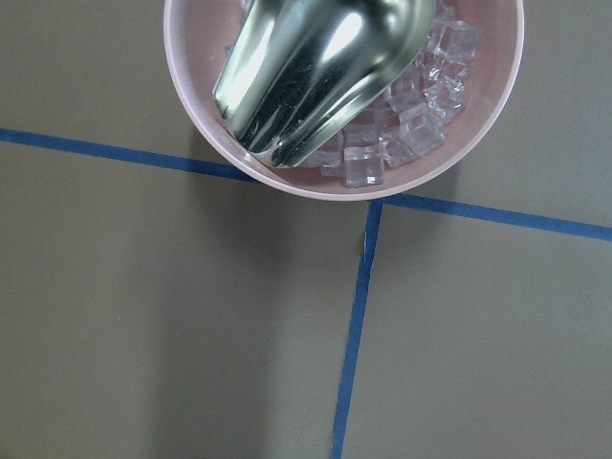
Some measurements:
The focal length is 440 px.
Question: Is the point at x=591, y=227 nearer than 0.2 metres to the camera or not?
Answer: No

Question: Estimate depth: the point at x=221, y=213.
Answer: Maybe 0.340 metres.

Question: how far the point at x=591, y=227 from the point at x=221, y=213
Answer: Estimated: 0.283 metres.

Question: Please verify whether the lens is less than 0.6 metres from the point at x=207, y=336.
Answer: Yes

Question: I want to know how far the point at x=583, y=185 is from the camera.
Answer: The camera is 0.337 metres from the point at x=583, y=185.

